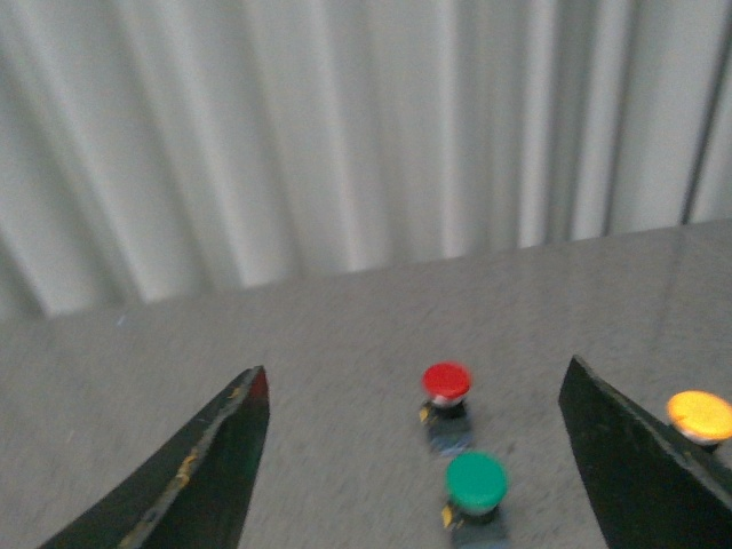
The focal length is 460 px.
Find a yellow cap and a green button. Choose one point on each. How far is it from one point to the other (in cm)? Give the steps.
Yellow cap: pixel (700, 414), depth ≈ 29.5 cm
Green button: pixel (476, 480), depth ≈ 27.8 cm
Offset across the image ≈ 15.5 cm
Depth offset = 29.5 - 27.8 = 1.7 cm
Straight-line distance = sqrt(offset across the image^2 + depth offset^2) = sqrt(15.5^2 + 1.7^2) = 15.6 cm
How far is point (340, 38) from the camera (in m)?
0.529
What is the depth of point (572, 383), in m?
0.096
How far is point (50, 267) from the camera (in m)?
0.648
